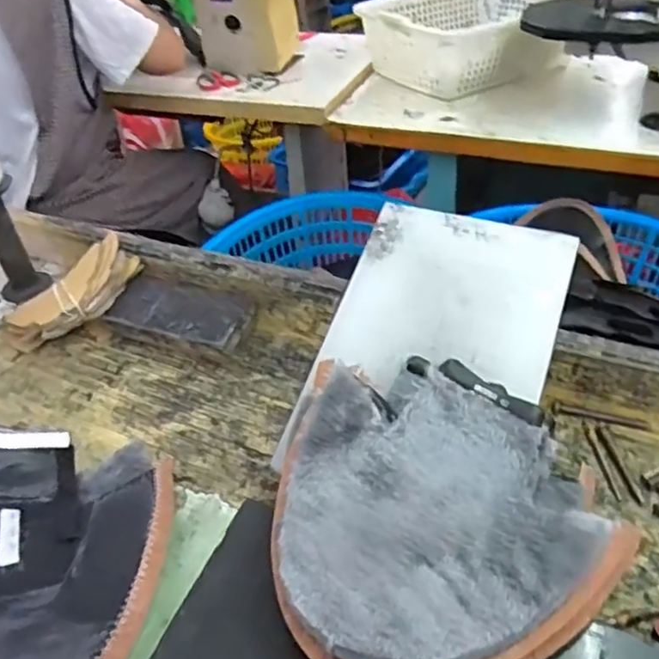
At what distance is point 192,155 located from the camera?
4.819 ft

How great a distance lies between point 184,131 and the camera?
2512mm

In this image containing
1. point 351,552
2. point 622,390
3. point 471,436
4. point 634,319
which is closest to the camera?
point 351,552

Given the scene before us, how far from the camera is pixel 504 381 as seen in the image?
517 millimetres

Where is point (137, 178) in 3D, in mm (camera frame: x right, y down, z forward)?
(-440, -349, 1378)

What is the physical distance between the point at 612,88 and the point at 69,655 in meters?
1.366

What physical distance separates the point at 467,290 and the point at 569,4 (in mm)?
797

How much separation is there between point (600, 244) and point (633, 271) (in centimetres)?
7.6

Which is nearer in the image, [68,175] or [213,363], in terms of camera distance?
[213,363]

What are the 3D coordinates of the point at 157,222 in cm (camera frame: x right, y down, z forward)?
(-40.3, -25.2, 141.7)

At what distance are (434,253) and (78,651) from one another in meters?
0.432

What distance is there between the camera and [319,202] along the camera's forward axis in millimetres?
1368

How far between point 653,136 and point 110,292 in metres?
0.977

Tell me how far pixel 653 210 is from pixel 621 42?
1.425 feet

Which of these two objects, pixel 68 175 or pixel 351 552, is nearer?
pixel 351 552

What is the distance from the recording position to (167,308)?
682 millimetres

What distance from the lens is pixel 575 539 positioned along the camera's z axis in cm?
41.1

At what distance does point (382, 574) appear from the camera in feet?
1.313

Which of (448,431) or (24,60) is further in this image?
(24,60)

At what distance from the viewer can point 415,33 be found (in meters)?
1.240

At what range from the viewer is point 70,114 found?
117.0 centimetres

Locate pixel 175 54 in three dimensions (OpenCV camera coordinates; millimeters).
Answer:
(-315, -564, 1212)

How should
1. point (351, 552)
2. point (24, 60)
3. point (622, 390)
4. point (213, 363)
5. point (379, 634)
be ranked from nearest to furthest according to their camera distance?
point (379, 634)
point (351, 552)
point (622, 390)
point (213, 363)
point (24, 60)
